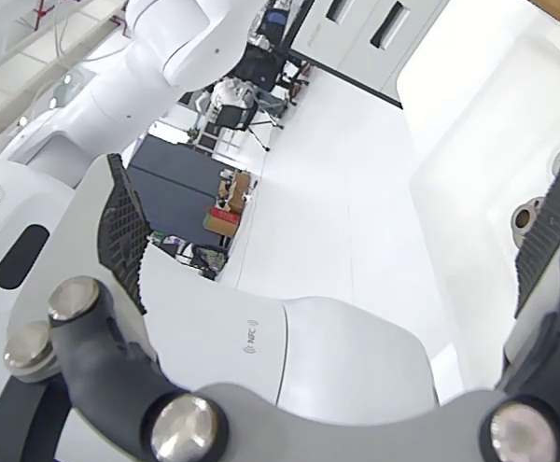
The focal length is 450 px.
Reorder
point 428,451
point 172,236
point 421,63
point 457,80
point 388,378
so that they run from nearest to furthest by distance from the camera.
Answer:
1. point 428,451
2. point 388,378
3. point 457,80
4. point 421,63
5. point 172,236

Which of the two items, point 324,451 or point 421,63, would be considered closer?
point 324,451

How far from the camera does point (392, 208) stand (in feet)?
7.808

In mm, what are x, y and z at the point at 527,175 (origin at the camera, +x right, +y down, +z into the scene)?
(250, -52, 431)

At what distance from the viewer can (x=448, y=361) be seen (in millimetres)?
980

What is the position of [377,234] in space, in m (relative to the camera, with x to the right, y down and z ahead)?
(0.498, 0.029, 2.474)

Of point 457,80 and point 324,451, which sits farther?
point 457,80

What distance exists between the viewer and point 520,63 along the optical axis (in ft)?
1.156

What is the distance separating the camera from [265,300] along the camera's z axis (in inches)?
22.13

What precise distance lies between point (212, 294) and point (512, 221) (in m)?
0.325

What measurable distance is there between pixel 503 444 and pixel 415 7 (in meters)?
1.049

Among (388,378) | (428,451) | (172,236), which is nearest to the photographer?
(428,451)

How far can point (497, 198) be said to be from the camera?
0.469 metres

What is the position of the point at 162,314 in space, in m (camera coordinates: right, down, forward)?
(-0.114, 0.076, 0.483)

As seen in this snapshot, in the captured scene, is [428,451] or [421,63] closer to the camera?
[428,451]

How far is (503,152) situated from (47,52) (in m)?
7.075

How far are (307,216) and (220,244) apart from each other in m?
1.951

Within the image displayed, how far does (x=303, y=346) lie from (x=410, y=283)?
158.9cm

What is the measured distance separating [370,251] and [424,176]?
210.5 centimetres

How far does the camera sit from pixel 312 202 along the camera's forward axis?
3.755m

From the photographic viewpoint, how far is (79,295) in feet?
0.288

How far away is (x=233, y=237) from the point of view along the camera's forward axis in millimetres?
5717

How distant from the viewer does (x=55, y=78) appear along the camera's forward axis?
6.277 metres
